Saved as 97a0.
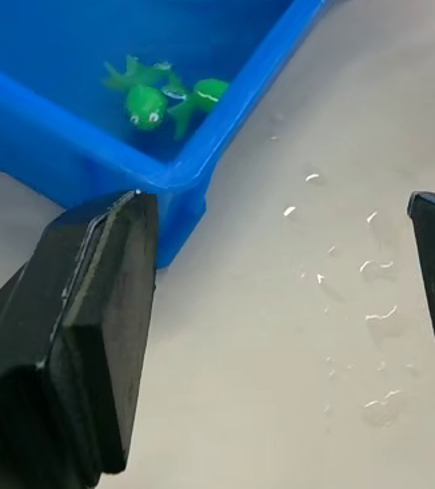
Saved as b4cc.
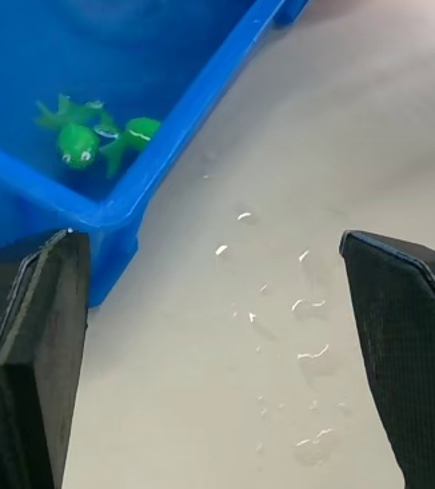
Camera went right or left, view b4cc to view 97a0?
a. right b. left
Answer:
b.
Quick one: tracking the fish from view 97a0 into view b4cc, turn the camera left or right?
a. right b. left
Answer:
b.
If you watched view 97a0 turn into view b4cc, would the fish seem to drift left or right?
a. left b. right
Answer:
a.
